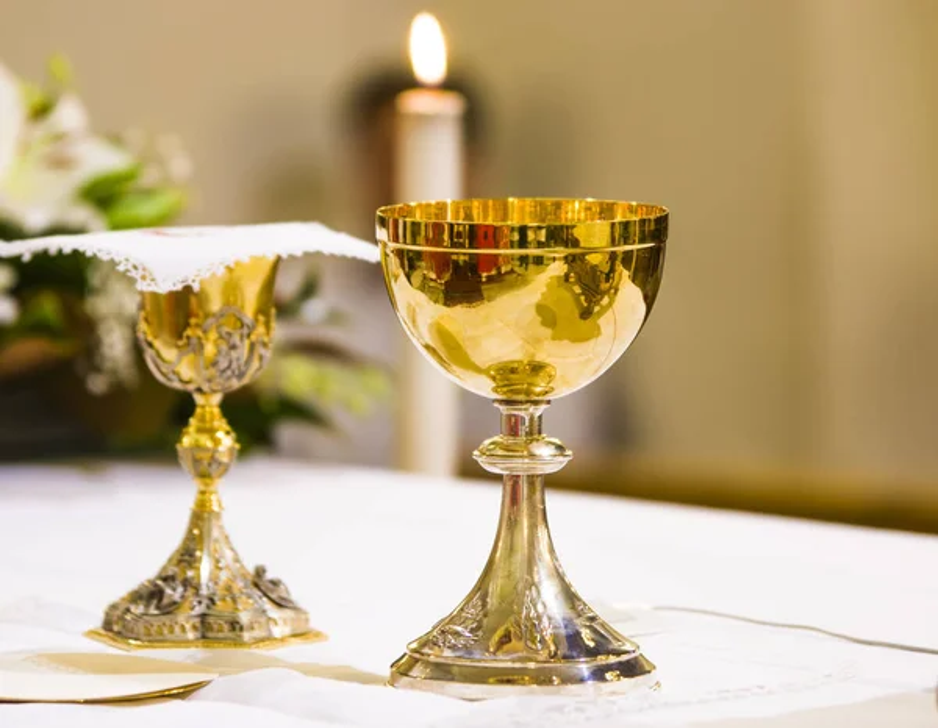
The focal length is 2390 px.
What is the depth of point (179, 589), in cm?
113.5
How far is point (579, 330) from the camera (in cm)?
99.1
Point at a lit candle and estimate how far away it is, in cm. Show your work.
Position in the image: (413, 185)
Opposite edges: (426, 13), (426, 472)
Size in the image = 472 - 13 = 459 px
Real size ≈ 29.3 cm
Distance = focal length × real size / size in the image = 2390 × 29.3 / 459 = 152.6 cm
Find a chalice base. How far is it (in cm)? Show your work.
Position in the image: (524, 597)
Opposite edges: (521, 403), (524, 694)
Size in the image = √((524 - 521)² + (694 - 403)²) = 291 px
Real size ≈ 12.3 cm
Distance = focal length × real size / size in the image = 2390 × 12.3 / 291 = 101.0 cm
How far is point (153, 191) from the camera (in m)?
1.800
